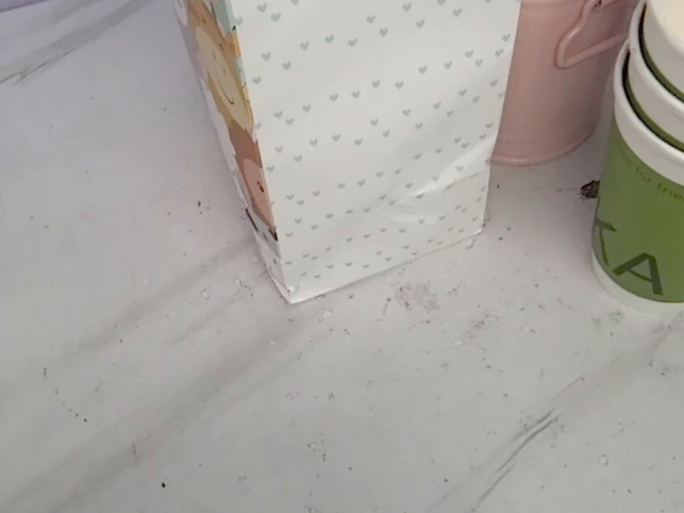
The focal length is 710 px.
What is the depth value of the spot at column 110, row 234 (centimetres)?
42.8 centimetres.
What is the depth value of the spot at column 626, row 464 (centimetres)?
32.5 centimetres.
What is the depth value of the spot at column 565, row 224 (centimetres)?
40.2 centimetres.
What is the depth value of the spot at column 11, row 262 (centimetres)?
42.3 centimetres.
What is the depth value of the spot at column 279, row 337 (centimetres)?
37.7 centimetres.
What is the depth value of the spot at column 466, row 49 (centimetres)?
30.4 centimetres.
